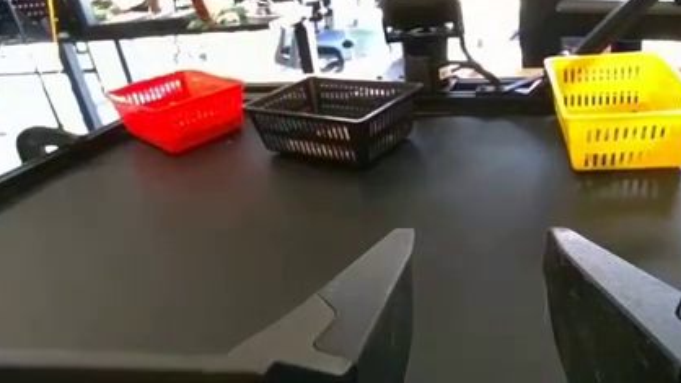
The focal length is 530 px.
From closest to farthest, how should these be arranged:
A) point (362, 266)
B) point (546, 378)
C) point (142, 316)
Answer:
point (362, 266) → point (546, 378) → point (142, 316)

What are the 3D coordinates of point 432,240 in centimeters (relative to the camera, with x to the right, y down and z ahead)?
(6.7, 3.5, 37.9)

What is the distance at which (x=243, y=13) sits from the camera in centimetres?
215.2

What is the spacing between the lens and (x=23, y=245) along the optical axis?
48.1cm

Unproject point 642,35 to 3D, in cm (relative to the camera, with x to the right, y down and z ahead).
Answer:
(43.6, -22.6, 69.7)

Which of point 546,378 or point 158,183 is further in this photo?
point 158,183

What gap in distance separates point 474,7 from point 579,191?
0.588 m

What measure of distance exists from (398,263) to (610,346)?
3.4 centimetres

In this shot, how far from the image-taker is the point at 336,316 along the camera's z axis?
7.0 cm

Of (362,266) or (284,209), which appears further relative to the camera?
(284,209)

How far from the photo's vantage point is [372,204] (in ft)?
1.449

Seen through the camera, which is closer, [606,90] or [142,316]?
[142,316]

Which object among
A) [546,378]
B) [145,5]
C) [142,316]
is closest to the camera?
[546,378]

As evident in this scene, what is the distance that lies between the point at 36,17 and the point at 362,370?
258.3 centimetres

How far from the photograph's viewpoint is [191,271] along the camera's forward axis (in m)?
0.400

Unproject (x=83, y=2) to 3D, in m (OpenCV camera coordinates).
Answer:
(-1.052, -0.787, 2.299)

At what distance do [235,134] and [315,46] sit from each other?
71.93 inches

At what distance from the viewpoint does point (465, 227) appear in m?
0.386

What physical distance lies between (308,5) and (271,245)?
6.744 feet

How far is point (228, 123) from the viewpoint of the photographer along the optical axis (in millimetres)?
644

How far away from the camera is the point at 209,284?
381mm

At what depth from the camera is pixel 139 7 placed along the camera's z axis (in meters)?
2.573

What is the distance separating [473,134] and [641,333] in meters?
0.494
